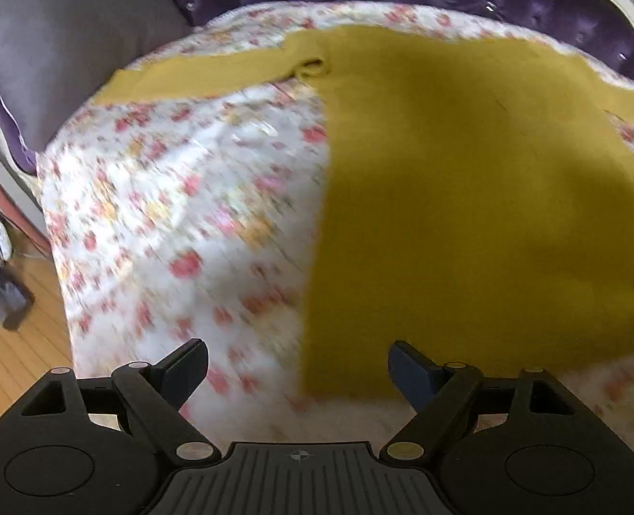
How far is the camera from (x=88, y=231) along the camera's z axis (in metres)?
0.379

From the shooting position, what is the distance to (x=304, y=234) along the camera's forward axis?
24.7 centimetres

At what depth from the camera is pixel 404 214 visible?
0.812 feet

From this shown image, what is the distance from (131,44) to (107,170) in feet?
0.832

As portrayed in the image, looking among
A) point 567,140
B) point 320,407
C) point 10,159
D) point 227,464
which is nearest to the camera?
point 227,464

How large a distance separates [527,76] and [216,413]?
20.00 inches

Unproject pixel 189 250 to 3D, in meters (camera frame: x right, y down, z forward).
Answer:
(-0.093, -0.005, 0.249)

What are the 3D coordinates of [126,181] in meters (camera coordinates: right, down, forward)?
(-0.208, -0.085, 0.346)

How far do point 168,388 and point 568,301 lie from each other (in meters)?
0.237

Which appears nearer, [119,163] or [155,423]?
[155,423]

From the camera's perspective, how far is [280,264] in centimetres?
23.6

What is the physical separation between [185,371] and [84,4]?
0.562 metres

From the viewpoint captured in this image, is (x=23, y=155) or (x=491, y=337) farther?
(x=23, y=155)

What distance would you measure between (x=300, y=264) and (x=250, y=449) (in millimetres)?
177

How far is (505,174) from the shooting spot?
264 mm

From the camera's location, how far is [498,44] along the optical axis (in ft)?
1.387

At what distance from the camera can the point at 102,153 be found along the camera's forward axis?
349 millimetres

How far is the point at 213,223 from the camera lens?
10.16 inches

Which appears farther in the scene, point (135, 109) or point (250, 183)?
point (135, 109)

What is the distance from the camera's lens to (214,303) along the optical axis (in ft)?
0.723

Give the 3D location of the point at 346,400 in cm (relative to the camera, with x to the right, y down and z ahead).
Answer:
(1.6, 7.6, 17.9)

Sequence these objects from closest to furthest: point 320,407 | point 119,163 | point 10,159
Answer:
1. point 320,407
2. point 119,163
3. point 10,159

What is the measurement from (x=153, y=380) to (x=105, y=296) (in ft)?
1.018
